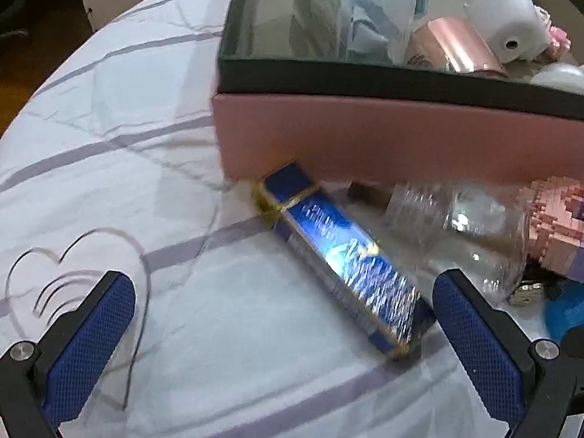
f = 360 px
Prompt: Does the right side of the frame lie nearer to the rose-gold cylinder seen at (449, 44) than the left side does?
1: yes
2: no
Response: 1

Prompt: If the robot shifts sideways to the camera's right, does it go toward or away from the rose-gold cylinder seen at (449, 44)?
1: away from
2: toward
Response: 2

